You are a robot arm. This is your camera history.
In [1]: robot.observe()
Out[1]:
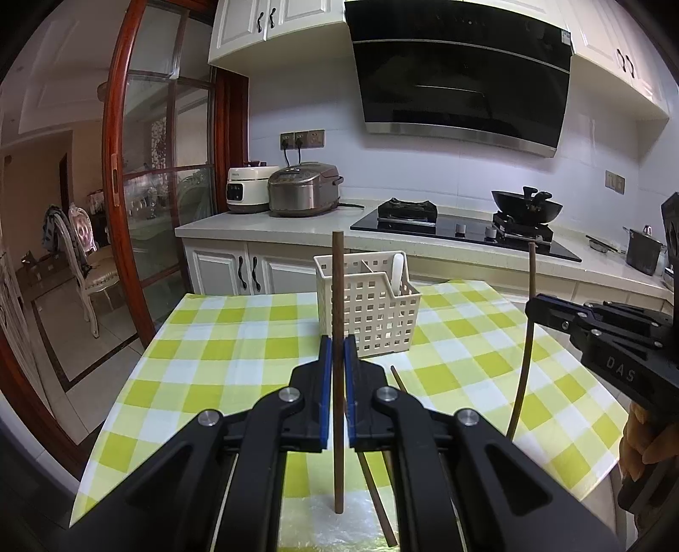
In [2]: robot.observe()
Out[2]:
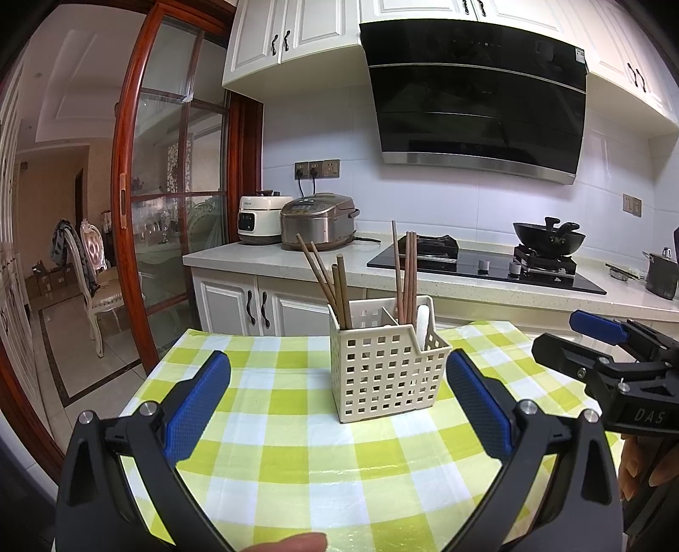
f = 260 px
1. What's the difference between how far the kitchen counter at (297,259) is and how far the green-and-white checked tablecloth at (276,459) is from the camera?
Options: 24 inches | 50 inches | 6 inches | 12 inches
24 inches
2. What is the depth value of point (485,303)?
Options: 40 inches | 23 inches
23 inches
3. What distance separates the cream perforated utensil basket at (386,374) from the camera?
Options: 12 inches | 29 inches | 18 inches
12 inches
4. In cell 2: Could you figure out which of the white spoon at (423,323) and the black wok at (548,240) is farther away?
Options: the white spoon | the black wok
the black wok
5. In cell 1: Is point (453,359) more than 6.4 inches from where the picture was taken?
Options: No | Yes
Yes
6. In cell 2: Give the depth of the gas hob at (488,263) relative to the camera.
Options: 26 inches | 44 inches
26 inches
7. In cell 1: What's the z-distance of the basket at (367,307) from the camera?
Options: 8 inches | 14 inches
14 inches
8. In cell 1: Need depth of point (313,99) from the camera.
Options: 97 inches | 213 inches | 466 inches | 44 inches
44 inches
